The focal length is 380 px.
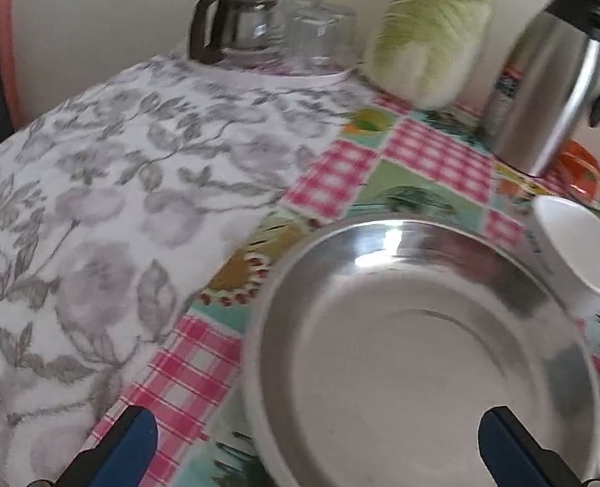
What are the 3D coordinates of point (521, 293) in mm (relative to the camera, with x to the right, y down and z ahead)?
(165, 33, 247)

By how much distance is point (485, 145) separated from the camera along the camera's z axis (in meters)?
0.46

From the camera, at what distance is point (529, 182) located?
419 mm

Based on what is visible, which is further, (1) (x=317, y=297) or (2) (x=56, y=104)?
(2) (x=56, y=104)

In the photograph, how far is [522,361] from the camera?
0.23 m

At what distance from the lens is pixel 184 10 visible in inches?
26.58

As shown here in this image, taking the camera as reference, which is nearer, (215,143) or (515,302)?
(515,302)

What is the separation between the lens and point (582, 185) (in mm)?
397

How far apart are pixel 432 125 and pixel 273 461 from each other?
1.468ft

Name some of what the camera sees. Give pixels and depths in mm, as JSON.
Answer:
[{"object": "steel plate", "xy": [417, 400], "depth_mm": 202}]

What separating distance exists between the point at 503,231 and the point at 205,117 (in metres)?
0.32

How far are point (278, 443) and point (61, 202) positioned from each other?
0.26 metres

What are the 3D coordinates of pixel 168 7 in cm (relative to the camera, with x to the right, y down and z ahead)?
(-28.6, -52.8, 68.1)

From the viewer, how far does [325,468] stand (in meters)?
0.17

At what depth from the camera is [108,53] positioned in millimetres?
810

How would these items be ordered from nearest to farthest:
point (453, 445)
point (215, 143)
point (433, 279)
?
point (453, 445)
point (433, 279)
point (215, 143)

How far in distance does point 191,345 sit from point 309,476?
0.327ft

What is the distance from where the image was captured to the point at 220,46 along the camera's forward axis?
1.555ft
